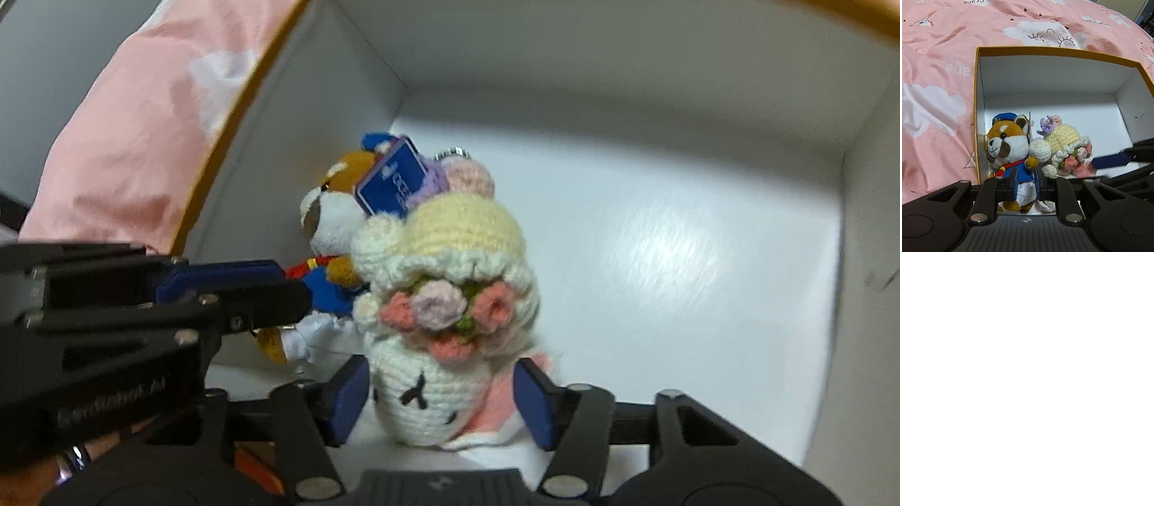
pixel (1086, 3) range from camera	32.8 in
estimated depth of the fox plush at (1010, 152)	7.3 in
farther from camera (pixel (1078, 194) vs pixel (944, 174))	pixel (944, 174)
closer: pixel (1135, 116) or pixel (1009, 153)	pixel (1009, 153)
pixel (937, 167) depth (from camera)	7.1 in
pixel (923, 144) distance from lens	7.3 in
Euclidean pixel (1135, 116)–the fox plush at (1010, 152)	10.4 in
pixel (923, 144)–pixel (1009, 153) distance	4.8 in
